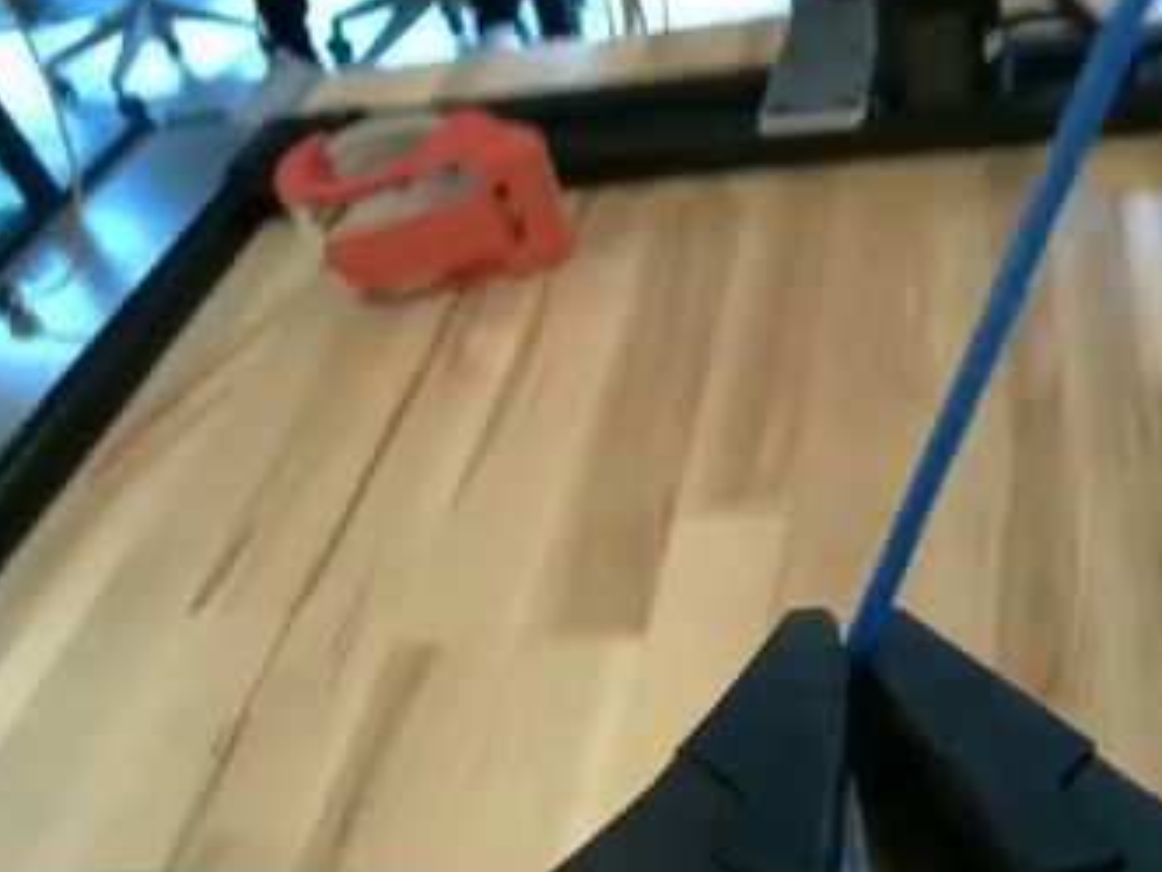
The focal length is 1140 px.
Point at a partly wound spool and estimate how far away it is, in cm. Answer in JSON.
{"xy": [425, 194], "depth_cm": 48.6}
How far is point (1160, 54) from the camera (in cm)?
50.7
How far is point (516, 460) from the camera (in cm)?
42.2
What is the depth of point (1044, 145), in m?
0.505
